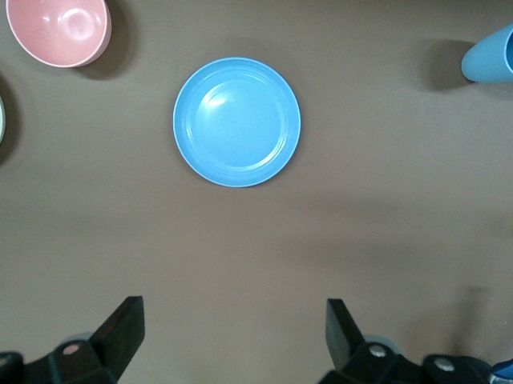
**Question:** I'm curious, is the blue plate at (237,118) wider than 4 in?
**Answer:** yes

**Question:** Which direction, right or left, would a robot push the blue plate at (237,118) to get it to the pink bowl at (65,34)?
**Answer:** left

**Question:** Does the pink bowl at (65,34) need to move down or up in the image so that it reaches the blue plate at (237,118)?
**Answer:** down

